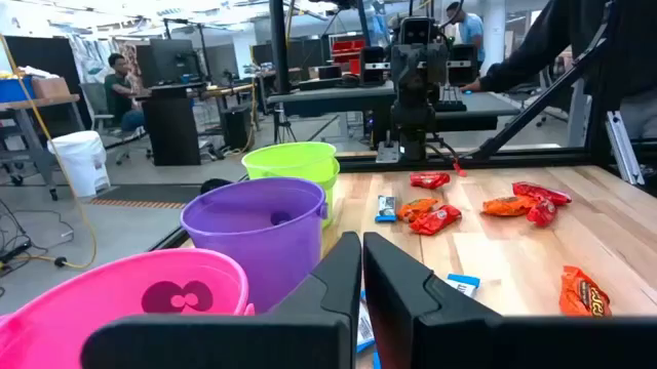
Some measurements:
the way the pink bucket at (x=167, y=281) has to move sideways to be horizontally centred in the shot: right.
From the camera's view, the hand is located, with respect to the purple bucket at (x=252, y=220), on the right.
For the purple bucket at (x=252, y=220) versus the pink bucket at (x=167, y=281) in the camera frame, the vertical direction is up.
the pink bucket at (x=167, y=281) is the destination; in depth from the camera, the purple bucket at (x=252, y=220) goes closer
